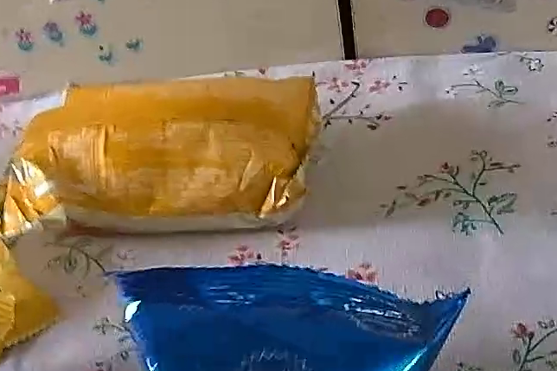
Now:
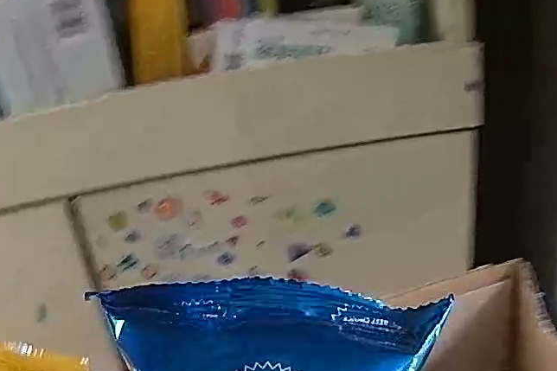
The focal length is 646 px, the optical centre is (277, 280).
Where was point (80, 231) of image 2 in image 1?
out of view
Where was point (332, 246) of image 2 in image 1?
out of view
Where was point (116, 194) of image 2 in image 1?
out of view
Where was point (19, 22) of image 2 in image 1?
out of view
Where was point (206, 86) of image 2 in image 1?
out of view
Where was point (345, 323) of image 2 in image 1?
moved
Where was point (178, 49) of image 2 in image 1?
out of view
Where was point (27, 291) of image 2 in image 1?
out of view
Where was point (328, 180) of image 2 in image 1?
out of view
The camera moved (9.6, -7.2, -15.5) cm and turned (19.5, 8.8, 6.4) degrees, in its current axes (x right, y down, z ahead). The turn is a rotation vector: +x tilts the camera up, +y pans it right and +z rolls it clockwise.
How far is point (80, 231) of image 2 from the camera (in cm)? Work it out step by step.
Same point in image 1: out of view, so can't triangulate
Depth: about 41.4 cm
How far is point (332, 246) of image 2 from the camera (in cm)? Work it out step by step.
Same point in image 1: out of view, so can't triangulate
Depth: about 44.6 cm
